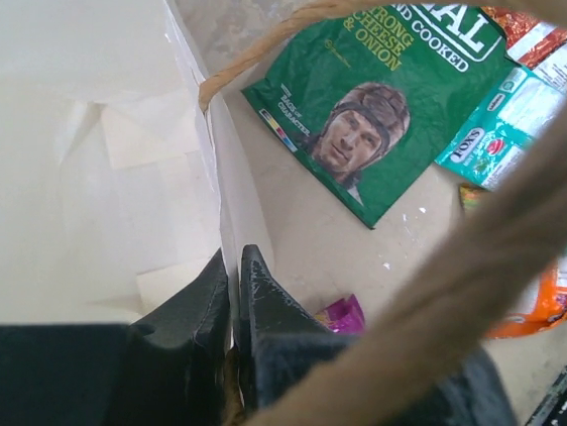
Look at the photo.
Distance of the green bag located at column 368, row 93 from the gripper fingertips? Use cm. 31.0 cm
